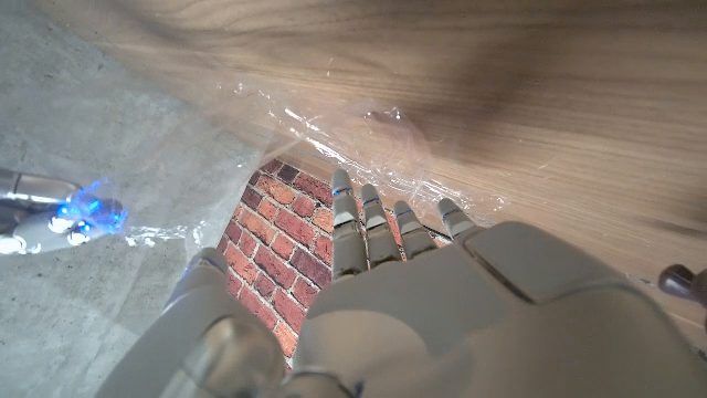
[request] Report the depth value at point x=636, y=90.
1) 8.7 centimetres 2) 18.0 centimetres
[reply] 1)
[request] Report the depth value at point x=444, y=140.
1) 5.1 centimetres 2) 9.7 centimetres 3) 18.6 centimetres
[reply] 3)
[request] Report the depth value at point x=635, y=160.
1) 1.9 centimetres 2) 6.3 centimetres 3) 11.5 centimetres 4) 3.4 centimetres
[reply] 3)
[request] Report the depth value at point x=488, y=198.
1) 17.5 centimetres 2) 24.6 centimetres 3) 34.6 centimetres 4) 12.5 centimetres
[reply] 2)
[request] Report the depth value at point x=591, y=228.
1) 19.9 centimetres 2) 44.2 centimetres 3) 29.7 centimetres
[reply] 1)
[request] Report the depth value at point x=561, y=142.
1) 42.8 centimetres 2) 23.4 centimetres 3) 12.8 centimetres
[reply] 3)
